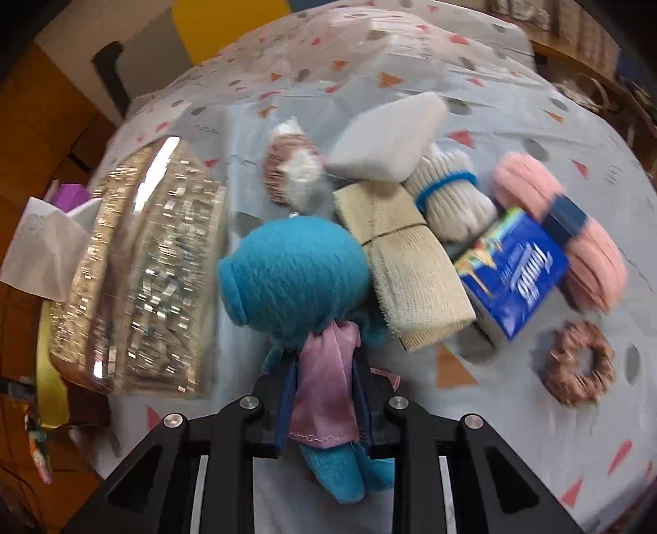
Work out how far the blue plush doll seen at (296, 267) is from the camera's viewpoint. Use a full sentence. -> Seen from the camera, the blue plush doll seen at (296, 267) lies at a depth of 9.6 cm.
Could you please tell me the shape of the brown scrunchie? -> A ring
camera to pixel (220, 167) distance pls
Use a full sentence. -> Pixel (220, 167) appears at a camera distance of 24.4 cm.
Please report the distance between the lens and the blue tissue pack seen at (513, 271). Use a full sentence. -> The estimated depth of the blue tissue pack seen at (513, 271) from the camera is 10.2 cm.
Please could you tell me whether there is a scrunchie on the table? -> Yes, there is a scrunchie on the table.
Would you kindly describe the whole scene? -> A black gripper reaches over a table covered with a patterned cloth. Various soft items, a small packet and a shiny sequined item are spread across it. A wooden floor and some background clutter can be seen around the table.
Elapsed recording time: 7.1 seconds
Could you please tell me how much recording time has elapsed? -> The elapsed recording time is 7.1 seconds.
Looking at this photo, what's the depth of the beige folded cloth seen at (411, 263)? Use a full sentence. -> The estimated depth of the beige folded cloth seen at (411, 263) from the camera is 10.9 cm.
